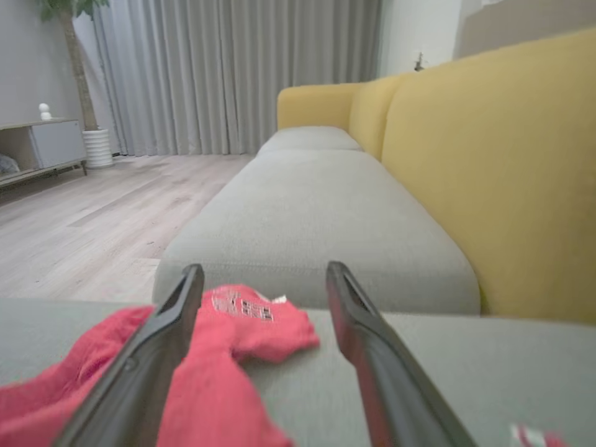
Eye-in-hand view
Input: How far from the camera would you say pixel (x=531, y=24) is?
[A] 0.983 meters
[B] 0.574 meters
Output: [A] 0.983 meters
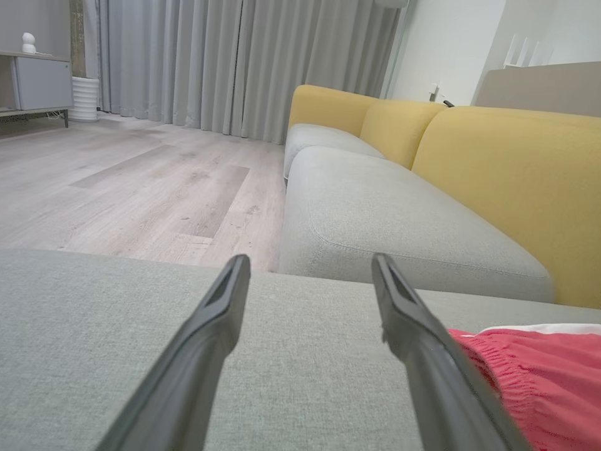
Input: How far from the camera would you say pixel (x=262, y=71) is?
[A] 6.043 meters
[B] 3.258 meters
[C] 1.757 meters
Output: [B] 3.258 meters
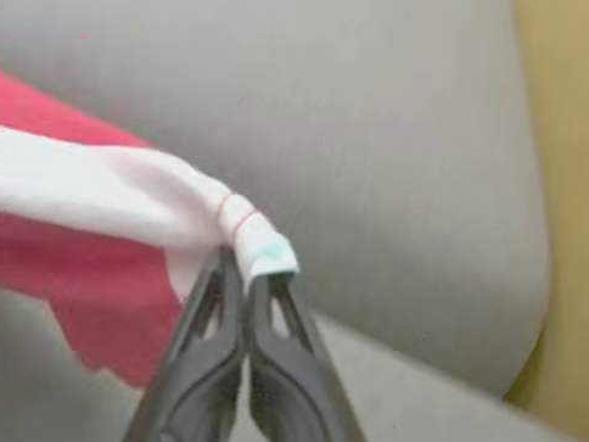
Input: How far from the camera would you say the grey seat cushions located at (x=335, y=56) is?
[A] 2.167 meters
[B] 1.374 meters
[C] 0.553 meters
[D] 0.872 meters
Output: [C] 0.553 meters
